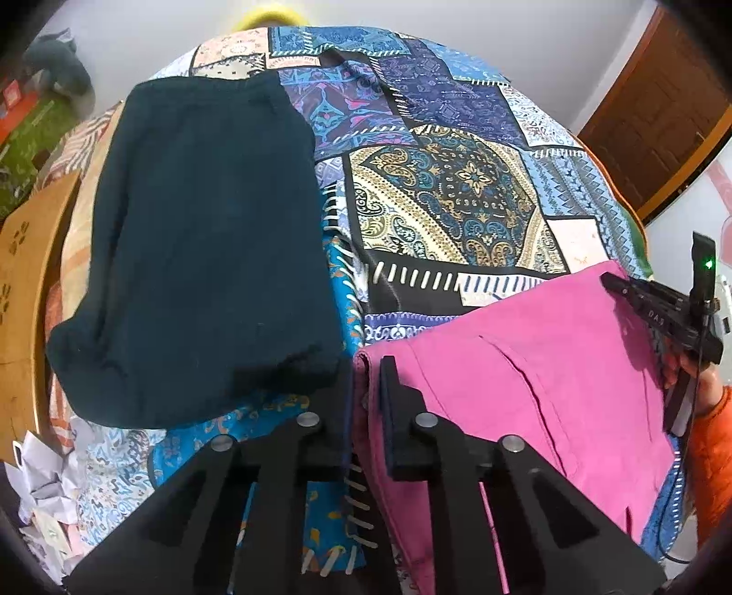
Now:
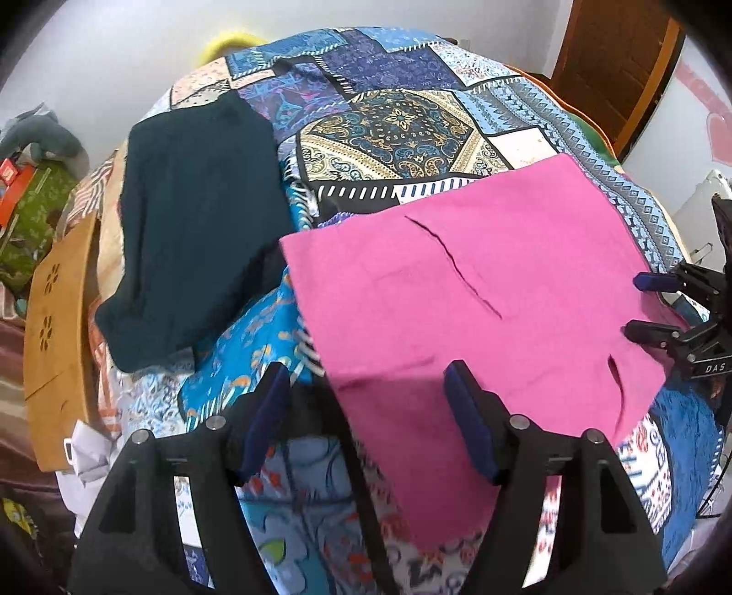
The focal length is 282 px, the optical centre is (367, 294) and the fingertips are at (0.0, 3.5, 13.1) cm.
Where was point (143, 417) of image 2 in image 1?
[103, 466]
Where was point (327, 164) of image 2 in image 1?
[388, 226]
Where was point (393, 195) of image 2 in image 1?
[456, 287]
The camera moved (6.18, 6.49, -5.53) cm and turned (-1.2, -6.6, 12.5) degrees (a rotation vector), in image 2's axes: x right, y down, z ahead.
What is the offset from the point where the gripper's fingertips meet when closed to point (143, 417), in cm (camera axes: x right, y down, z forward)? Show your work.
In image 1: (103, 466)
Lens distortion: too large to triangulate
Depth: about 20.7 cm
Right of the camera: about -23.9 cm
Down from the camera: about 13.1 cm
From the fingertips = (right, down, depth) - fingertips = (-23.9, 13.1, 20.7) - (0.0, 3.5, 13.1) = (-23.9, 9.6, 7.6) cm
Between the fingers? no
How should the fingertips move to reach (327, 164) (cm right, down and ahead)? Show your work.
In image 1: (388, 226)
Lens distortion: small
Corrected for the turn = (388, 226) rotated by (1.2, 6.6, -12.5) degrees = (405, 212)
Parallax in x = 405 - 327 = 78 px
Pixels from centre = 405 - 367 = 38 px
Depth = (focal length * move right - pixels from centre * move ahead) / parallax = (282 * 6.18 - 38 * (-5.53)) / 78 = (1742.76 - (-210.14)) / 78 = 1952.9 / 78 = 25.0 cm
Right of the camera: about -3.8 cm
Down from the camera: about -12.5 cm
From the fingertips = (right, down, depth) - fingertips = (-3.8, -12.5, 25.0) - (0.0, 3.5, 13.1) = (-3.8, -16.0, 11.9) cm
Between the fingers? no
